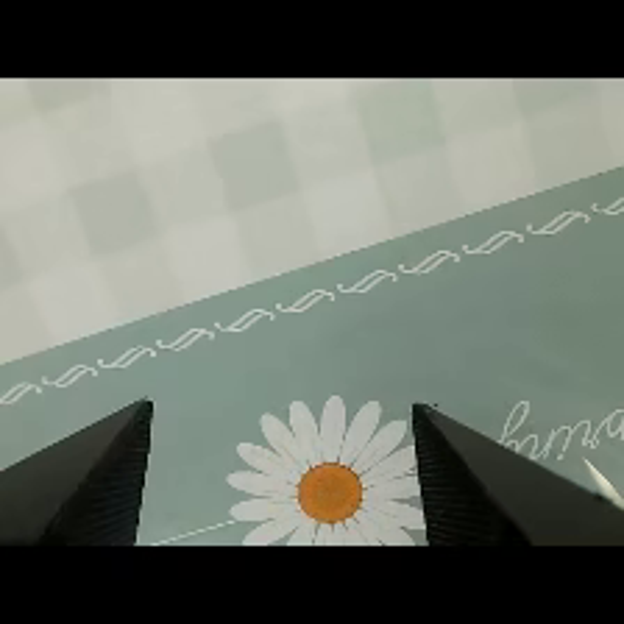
> Find the depth of the spot at 605,302.
A: 152.4 centimetres
B: 36.3 centimetres
C: 74.4 centimetres
D: 17.7 centimetres
B
> The spot at 435,352 — depth?
A: 55.9 centimetres
B: 37.1 centimetres
C: 16.3 centimetres
D: 24.6 centimetres
B
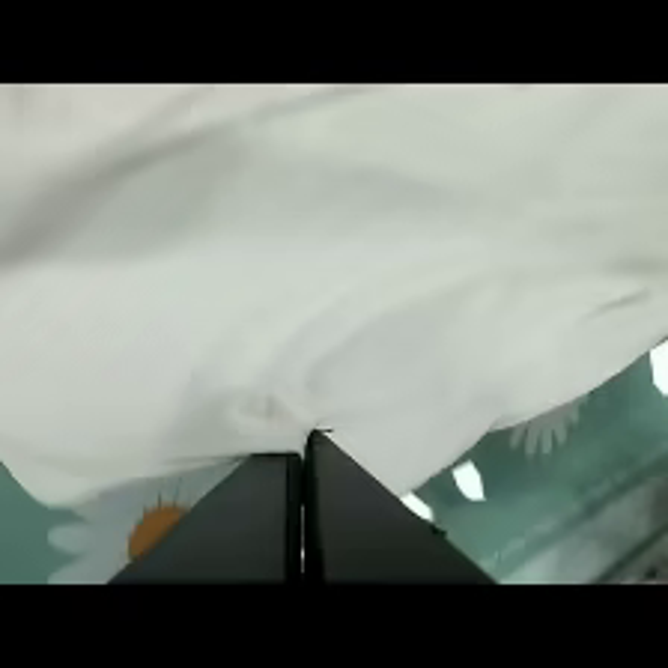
> Find the depth of the spot at 633,559.
A: 116.0 centimetres
B: 215.9 centimetres
C: 62.3 centimetres
C
> The spot at 645,532 — depth?
A: 145.7 centimetres
B: 96.2 centimetres
C: 42.0 centimetres
D: 63.5 centimetres
D
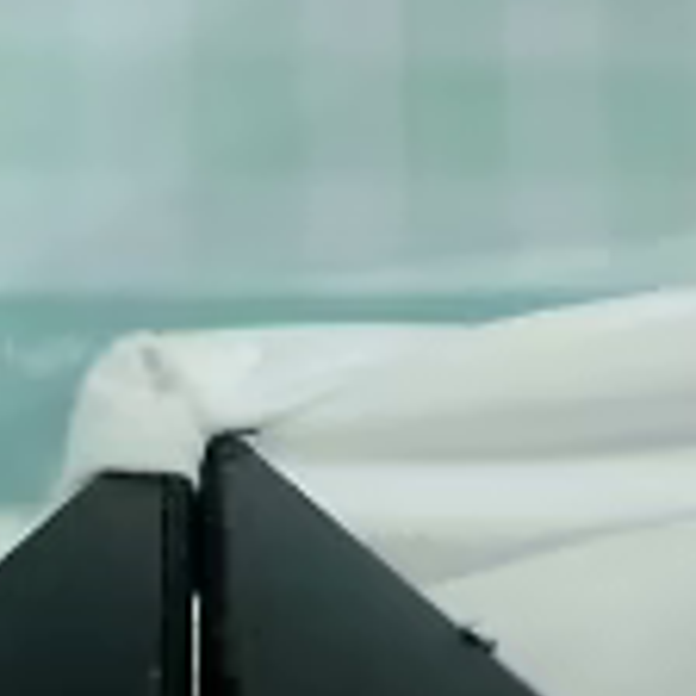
> Find the depth of the spot at 102,21.
A: 33.4 centimetres
B: 47.5 centimetres
B
> The spot at 531,52 — depth?
A: 88.6 centimetres
B: 52.7 centimetres
B
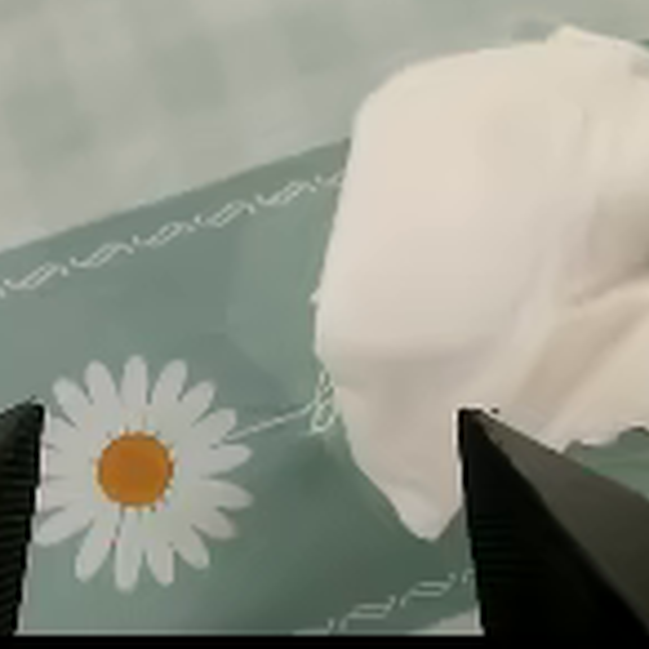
> Find the depth of the spot at 326,131.
A: 27.4 centimetres
B: 121.9 centimetres
C: 57.8 centimetres
C
> The spot at 557,2 — depth?
A: 7.8 centimetres
B: 60.8 centimetres
C: 15.5 centimetres
D: 30.7 centimetres
B
